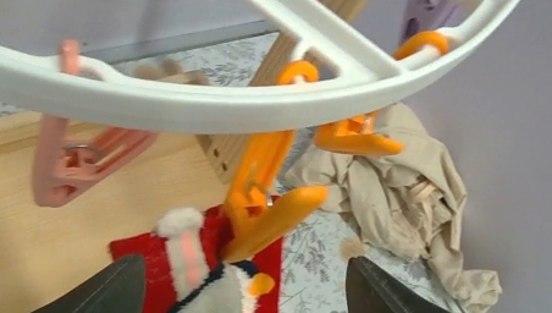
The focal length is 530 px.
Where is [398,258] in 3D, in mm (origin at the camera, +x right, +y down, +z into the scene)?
(171, 143, 732)

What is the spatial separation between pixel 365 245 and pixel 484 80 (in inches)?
10.51

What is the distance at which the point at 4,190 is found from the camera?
530mm

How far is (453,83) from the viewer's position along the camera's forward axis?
0.73 metres

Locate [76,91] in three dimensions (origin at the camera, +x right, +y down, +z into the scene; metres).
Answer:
(-0.043, -0.014, 0.113)

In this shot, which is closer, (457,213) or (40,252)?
(40,252)

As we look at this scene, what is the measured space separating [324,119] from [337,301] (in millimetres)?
543

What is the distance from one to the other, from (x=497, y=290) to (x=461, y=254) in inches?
2.72

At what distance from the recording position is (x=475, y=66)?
0.71m

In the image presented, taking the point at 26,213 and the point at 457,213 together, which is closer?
the point at 26,213

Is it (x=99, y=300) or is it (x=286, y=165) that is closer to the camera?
(x=99, y=300)

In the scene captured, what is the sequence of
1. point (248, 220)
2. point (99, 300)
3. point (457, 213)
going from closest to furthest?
point (99, 300) → point (248, 220) → point (457, 213)

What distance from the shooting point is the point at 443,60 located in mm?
168

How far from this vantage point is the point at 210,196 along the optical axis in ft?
2.10

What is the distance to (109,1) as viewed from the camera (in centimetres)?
64.1

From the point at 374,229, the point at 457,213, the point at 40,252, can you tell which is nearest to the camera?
the point at 40,252

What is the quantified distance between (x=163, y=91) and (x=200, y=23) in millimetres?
700

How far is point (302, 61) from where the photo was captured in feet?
0.53

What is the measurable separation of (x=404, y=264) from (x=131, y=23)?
496 mm

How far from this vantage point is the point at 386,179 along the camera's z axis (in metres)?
0.71

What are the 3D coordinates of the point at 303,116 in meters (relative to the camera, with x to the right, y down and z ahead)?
(0.007, -0.010, 0.141)

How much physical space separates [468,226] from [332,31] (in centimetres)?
68.4

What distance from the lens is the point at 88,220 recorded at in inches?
21.86
